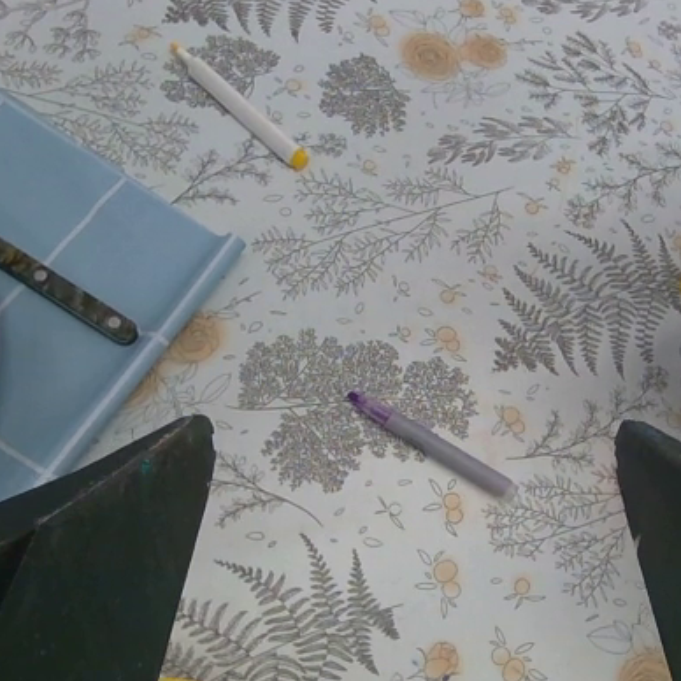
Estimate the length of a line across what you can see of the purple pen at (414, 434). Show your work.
True size ~ 10.3 cm
Endpoints: (348, 394), (510, 492)
Apparent size = sqrt((510 - 348)**2 + (492 - 394)**2) = 189 px
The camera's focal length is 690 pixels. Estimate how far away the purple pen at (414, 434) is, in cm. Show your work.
Distance from the camera = focal length * true size / apparent size = 690 * 10.3 / 189 = 37.6 cm
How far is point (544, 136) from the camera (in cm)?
46.5
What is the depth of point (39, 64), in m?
0.401
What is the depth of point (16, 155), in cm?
37.8
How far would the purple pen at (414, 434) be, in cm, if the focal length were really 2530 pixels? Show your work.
Distance from the camera = focal length * true size / apparent size = 2530 * 10.3 / 189 = 137.9 cm
